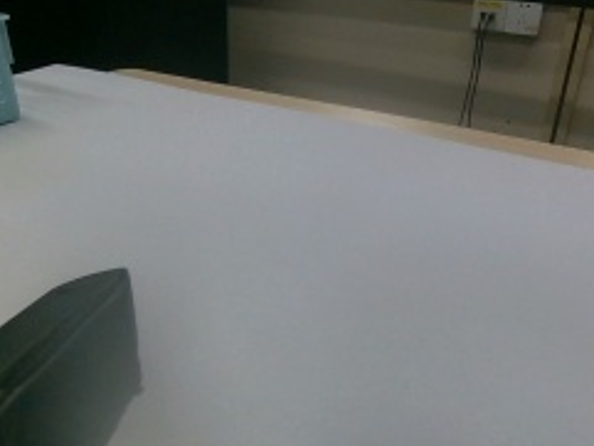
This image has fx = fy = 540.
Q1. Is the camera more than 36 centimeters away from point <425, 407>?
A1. no

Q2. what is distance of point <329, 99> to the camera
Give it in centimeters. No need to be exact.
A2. Depth: 171 centimeters.

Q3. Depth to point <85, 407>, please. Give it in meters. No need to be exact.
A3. Roughly 0.07 meters.

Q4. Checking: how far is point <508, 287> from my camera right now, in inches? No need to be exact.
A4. I'd estimate 10 inches.

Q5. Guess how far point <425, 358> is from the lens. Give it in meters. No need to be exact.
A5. Point <425, 358> sits about 0.21 meters away.

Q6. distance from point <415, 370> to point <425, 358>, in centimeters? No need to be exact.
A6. Around 1 centimeter.

